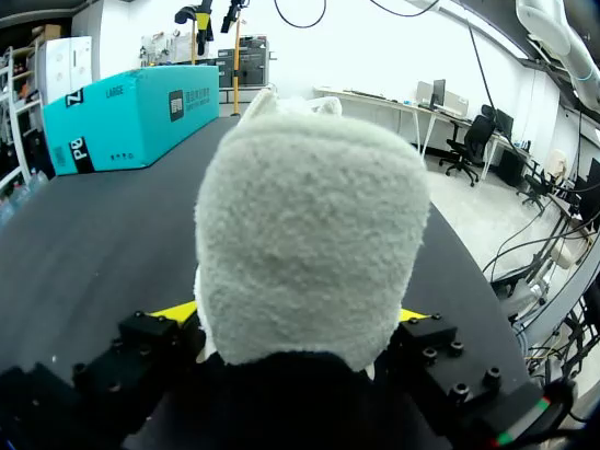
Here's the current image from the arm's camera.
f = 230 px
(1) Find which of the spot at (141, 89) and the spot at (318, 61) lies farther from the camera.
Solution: spot at (318, 61)
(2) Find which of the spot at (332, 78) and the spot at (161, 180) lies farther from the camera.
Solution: spot at (332, 78)
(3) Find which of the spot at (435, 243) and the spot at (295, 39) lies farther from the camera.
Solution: spot at (295, 39)
